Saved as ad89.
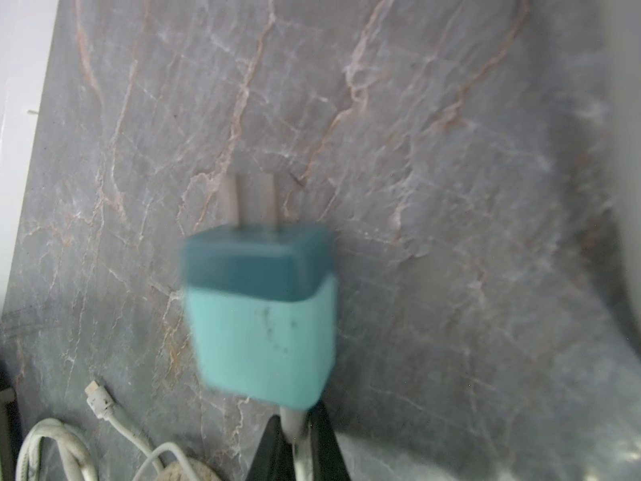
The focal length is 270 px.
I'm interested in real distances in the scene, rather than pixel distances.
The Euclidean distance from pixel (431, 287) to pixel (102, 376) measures 192 millimetres.
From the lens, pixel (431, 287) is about 71 millimetres away.
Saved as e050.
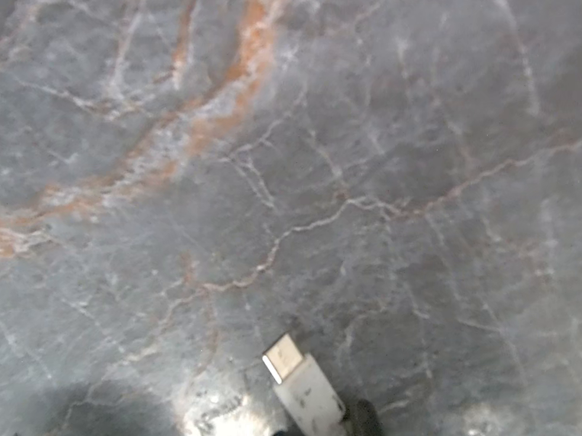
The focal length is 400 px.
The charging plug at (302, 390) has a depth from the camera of 95 millimetres.
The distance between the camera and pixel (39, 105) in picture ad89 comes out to 165 millimetres.
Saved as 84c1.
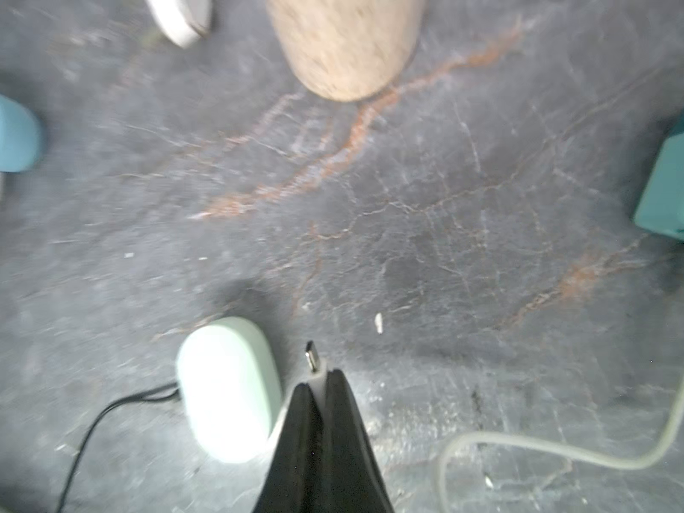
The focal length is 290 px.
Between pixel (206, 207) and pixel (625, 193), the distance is 229 millimetres.
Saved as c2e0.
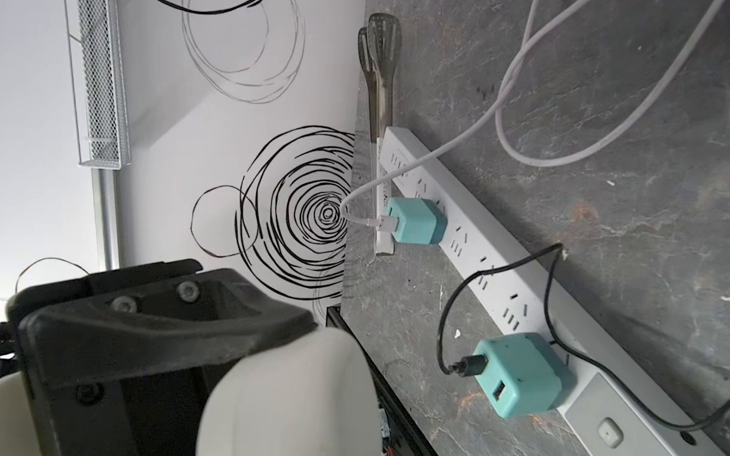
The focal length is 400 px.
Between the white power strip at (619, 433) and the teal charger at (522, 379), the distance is 57 millimetres.
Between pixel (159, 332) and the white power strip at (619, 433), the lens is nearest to pixel (159, 332).
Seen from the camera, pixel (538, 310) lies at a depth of 273 millimetres.
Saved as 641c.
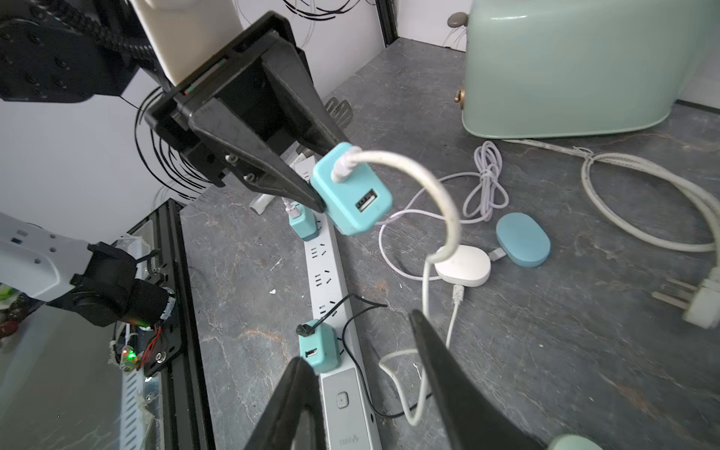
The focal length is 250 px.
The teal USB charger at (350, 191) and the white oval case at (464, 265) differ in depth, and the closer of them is the teal USB charger.
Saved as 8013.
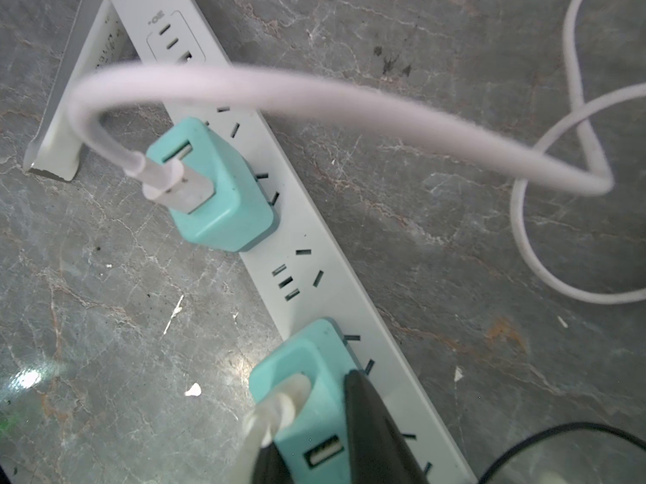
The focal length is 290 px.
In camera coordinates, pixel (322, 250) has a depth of 123 millimetres.
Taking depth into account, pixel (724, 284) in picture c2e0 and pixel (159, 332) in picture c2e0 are 265 millimetres apart.
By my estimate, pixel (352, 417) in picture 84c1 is 71 millimetres from the camera.
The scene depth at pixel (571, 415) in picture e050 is 94 millimetres.
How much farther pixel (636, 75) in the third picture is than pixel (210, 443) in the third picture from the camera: 44 millimetres.
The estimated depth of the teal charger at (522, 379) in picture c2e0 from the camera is 243 millimetres.
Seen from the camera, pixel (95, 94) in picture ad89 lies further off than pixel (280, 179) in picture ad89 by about 45 millimetres.
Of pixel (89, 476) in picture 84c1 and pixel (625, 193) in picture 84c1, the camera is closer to pixel (89, 476) in picture 84c1.
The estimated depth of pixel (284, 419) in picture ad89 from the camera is 76 millimetres.
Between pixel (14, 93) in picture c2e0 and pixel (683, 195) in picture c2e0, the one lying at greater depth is pixel (14, 93) in picture c2e0.
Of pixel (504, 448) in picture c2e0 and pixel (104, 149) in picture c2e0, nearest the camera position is pixel (504, 448) in picture c2e0.
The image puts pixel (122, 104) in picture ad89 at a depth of 121 millimetres.
